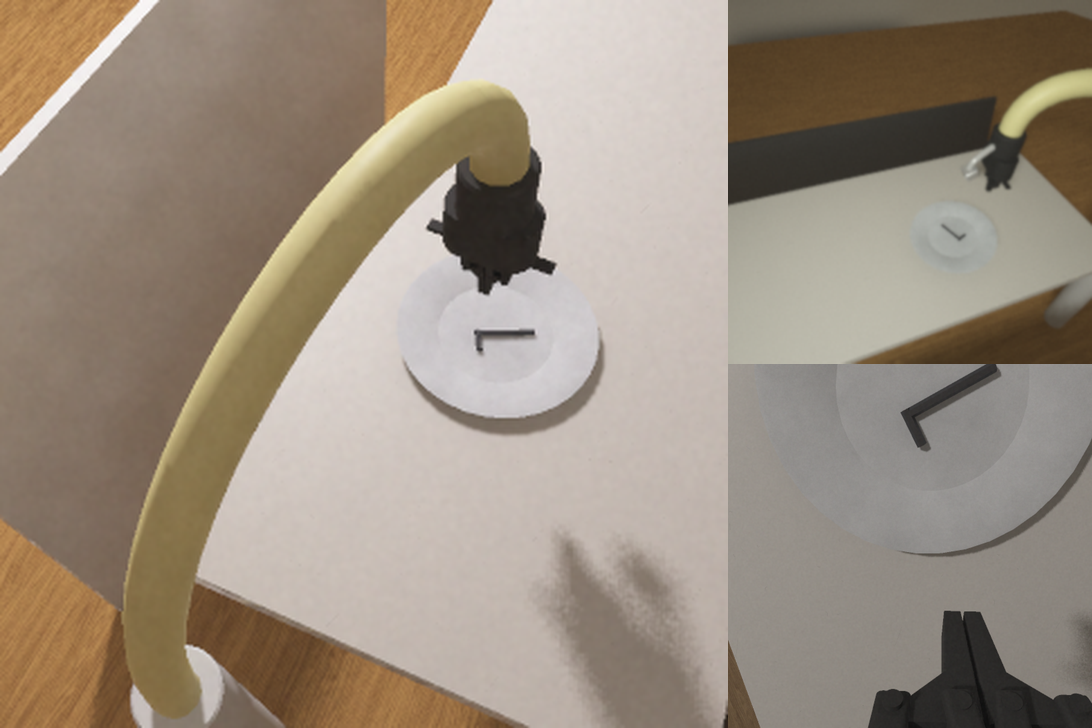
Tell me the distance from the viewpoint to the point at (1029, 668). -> I'd say 0.359 m.
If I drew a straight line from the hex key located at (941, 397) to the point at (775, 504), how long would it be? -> I get 0.161 m.
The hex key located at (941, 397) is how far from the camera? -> That's 0.231 m.
